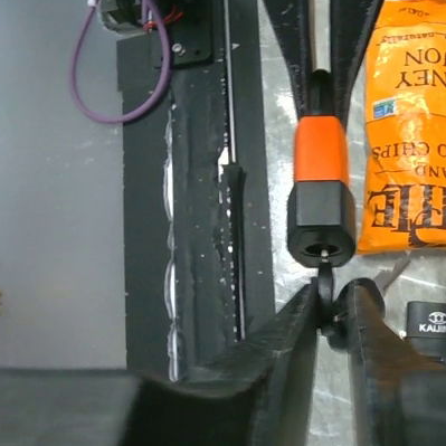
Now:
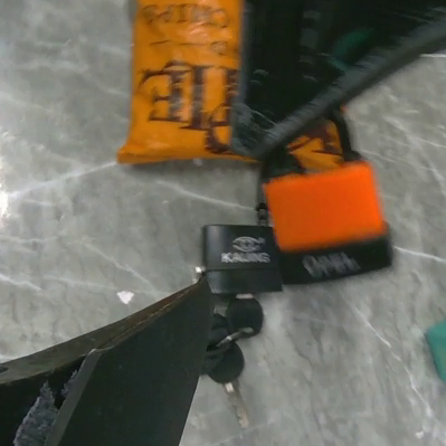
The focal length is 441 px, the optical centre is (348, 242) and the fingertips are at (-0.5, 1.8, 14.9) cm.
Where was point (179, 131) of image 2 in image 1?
[390, 233]
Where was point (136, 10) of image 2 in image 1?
[369, 150]
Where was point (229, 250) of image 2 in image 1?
[425, 322]
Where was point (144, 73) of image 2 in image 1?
[370, 193]
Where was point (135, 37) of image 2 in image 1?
[367, 168]
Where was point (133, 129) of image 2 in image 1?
[362, 232]
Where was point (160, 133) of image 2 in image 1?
[378, 235]
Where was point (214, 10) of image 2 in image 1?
[416, 144]
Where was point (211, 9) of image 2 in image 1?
[415, 144]
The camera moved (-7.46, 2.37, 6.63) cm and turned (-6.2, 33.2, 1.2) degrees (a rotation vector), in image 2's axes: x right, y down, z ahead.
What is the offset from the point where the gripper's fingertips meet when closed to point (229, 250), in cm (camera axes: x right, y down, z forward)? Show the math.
In image 1: (425, 322)
Lens distortion: small
Corrected for the turn = (425, 322) rotated by (6.2, -33.2, -1.2) degrees = (160, 277)
Disparity in x = 160 - 229 = -69 px
Pixels from centre = 160 - 348 = -188 px
Depth = (focal length · move right - pixels from centre · move ahead) / disparity = (441 · (-7.46) - (-188) · 6.63) / (-69) = (-3289.86 - (-1246.44)) / (-69) = -2043.42 / (-69) = 29.6 cm
Right of the camera = (x - centre x) · depth / focal length = (229 - 348) · 29.6 / 441 = -8.0 cm
Down from the camera = (y - centre y) · depth / focal length = (250 - 242) · 29.6 / 441 = 0.5 cm
Offset = (right, down, depth) - fingertips = (-8.0, 0.5, 29.6) - (-0.5, 1.8, 14.9) = (-7.5, -1.3, 14.7) cm
Would closing now pinch that exact spot? no
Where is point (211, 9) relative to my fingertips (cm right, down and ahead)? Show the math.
In image 1: (415, 144)
Lens distortion: small
Corrected for the turn = (415, 144) rotated by (6.2, -33.2, -1.2) degrees = (141, 81)
Disparity in y = 81 - 9 = 72 px
Pixels from centre = 81 - 242 = -161 px
Depth = (focal length · move down - pixels from centre · move ahead) / disparity = (441 · 2.37 - (-161) · 6.63) / 72 = (1045.17 - (-1067.43)) / 72 = 2112.6 / 72 = 29.3 cm
Right of the camera ≈ -9.2 cm
Down from the camera ≈ -15.7 cm
Offset = (right, down, depth) - fingertips = (-9.2, -15.7, 29.3) - (-0.5, 1.8, 14.9) = (-8.7, -17.5, 14.4) cm
Would closing now pinch that exact spot? no
